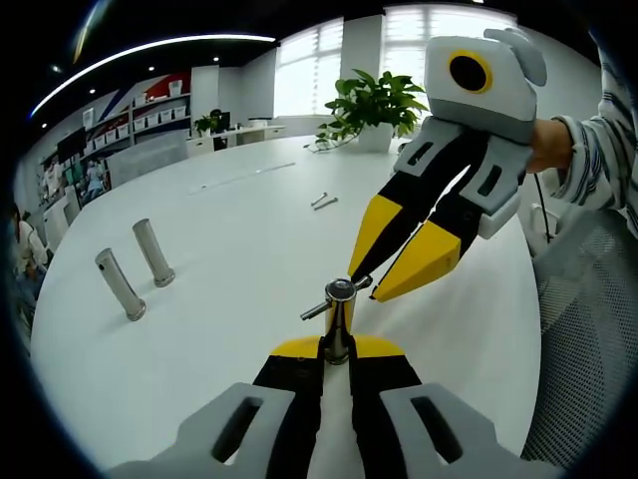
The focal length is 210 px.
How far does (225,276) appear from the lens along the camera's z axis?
0.18 meters

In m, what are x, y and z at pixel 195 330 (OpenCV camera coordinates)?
(-0.104, 0.065, 0.125)

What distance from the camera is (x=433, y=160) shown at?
0.363ft

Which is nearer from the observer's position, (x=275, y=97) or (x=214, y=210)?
(x=214, y=210)

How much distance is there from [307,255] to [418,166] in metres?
0.14

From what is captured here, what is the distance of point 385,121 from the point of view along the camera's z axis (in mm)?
676

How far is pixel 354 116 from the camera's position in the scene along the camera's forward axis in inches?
26.94

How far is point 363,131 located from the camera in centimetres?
72.9

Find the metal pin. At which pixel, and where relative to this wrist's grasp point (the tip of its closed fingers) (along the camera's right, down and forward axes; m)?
(340,317), offset (0.000, -0.025, -0.024)

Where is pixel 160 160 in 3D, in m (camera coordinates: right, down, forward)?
(-0.782, -0.382, 0.660)

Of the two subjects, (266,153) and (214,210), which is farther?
(266,153)

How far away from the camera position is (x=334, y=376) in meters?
0.11

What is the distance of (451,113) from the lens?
108mm

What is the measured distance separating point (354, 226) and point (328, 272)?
0.09 meters

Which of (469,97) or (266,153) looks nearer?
(469,97)

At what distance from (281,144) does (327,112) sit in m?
2.46

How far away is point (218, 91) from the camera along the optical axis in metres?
3.31

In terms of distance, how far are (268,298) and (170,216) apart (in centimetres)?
26.5
